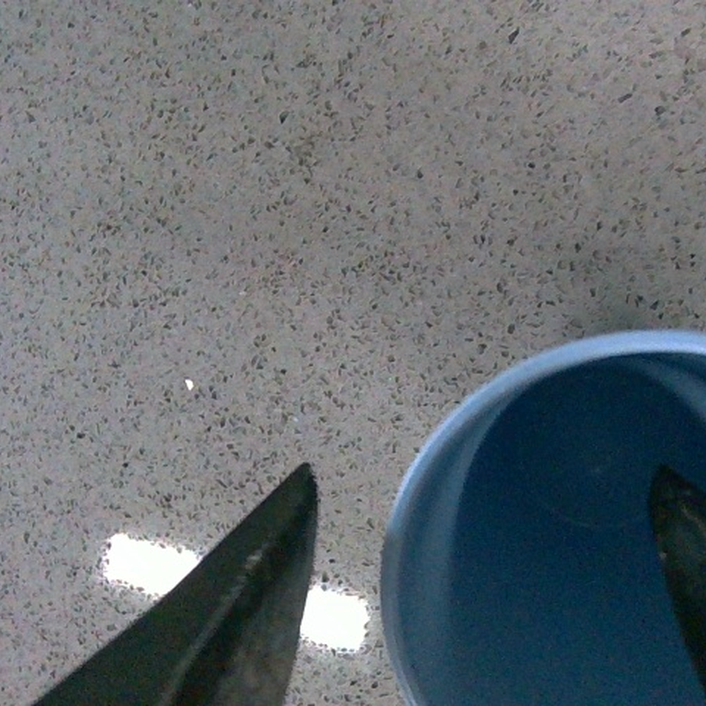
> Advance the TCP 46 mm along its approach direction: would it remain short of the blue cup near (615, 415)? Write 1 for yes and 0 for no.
1
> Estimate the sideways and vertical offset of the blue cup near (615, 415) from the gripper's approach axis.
Right: 0.049 m and down: 0.031 m.
